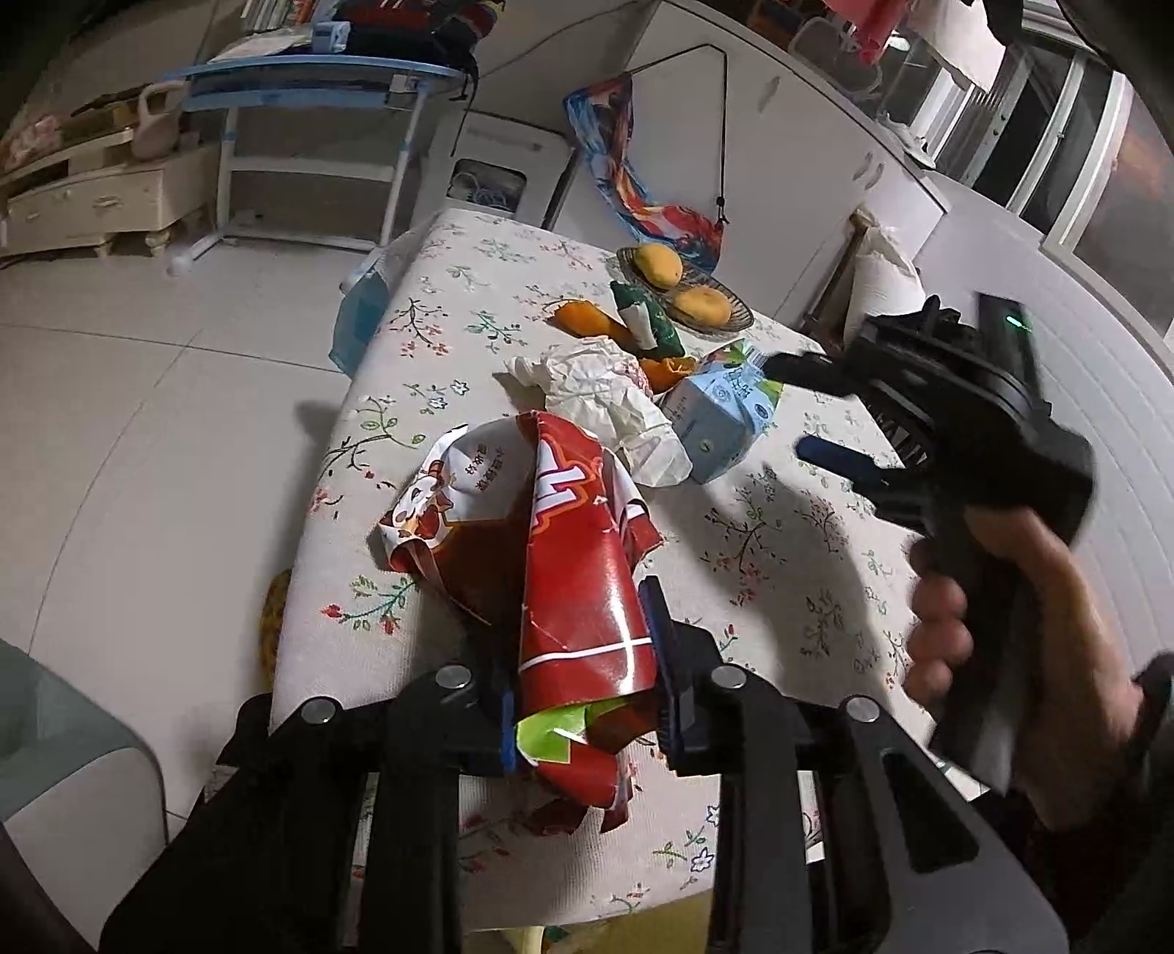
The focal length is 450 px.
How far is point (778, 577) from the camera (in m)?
0.214
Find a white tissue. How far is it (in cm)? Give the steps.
Position in the image: (593, 382)
Endpoints: (548, 349), (691, 465)
Size in the image = √((691 - 548)² + (465 - 349)²) = 184 px
True size ≈ 8.8 cm
Depth = focal length · true size / size in the image = 450 · 8.8 / 184 = 21.5 cm
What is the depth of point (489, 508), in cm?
12.6
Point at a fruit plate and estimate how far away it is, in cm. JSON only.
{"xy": [739, 316], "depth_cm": 41.3}
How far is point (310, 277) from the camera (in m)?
0.926
